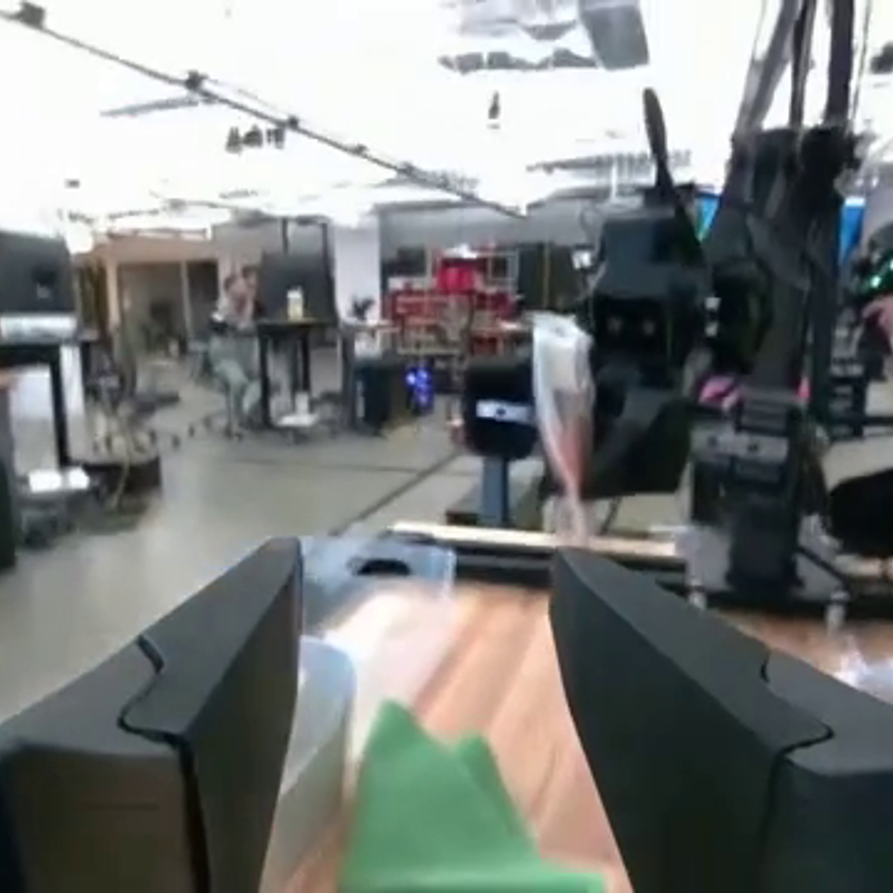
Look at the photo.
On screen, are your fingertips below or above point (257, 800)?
above
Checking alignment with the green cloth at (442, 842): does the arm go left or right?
right
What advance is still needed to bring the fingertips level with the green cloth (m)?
0.200
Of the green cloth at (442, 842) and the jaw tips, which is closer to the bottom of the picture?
the green cloth at (442, 842)
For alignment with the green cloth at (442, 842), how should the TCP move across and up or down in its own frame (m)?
right: 0.028 and down: 0.251
